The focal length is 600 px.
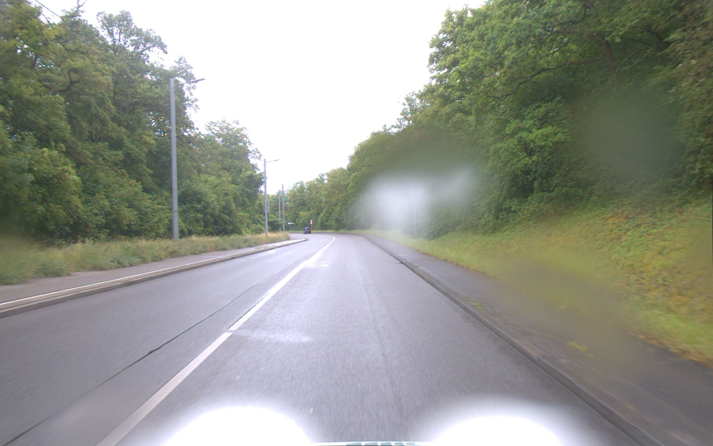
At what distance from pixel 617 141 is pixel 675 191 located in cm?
586

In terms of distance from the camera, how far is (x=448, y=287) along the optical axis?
1307 cm

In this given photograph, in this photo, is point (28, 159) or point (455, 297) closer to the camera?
point (455, 297)

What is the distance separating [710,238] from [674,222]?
2630mm

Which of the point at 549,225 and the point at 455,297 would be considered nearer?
the point at 455,297

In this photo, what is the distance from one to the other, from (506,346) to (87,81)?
92.7ft

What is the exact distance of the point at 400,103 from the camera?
210 feet

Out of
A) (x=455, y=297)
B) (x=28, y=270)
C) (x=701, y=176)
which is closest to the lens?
(x=455, y=297)

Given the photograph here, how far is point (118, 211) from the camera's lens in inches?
1259

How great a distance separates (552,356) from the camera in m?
6.47

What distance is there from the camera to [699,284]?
33.3 ft

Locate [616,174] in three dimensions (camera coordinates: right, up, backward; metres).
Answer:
(9.23, 1.55, -21.75)

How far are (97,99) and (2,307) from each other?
2918cm

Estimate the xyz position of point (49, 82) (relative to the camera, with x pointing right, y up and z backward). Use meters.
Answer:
(-16.07, 6.72, -30.85)

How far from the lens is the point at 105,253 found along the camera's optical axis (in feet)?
67.4

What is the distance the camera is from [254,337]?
8.03m

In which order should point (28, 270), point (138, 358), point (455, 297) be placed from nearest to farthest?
point (138, 358) → point (455, 297) → point (28, 270)

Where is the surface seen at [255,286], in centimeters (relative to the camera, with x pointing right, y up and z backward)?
(-272, -162, -1523)

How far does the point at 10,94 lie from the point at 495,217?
21.8 m

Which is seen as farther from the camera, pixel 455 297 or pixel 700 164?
pixel 700 164

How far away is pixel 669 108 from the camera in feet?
59.7

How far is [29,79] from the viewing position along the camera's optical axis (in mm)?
28530

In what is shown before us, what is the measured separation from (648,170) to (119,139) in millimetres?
34921
